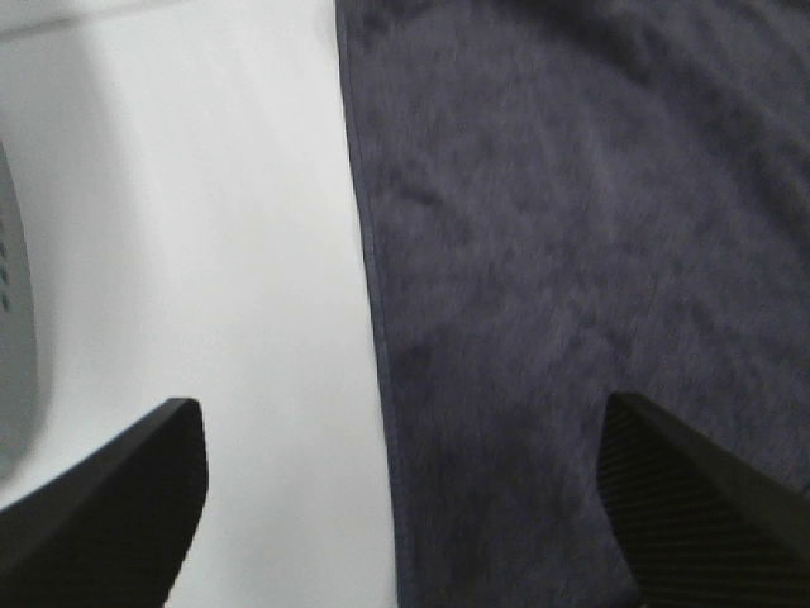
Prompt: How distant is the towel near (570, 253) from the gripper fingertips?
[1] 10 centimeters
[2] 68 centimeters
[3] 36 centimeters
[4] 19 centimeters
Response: 4

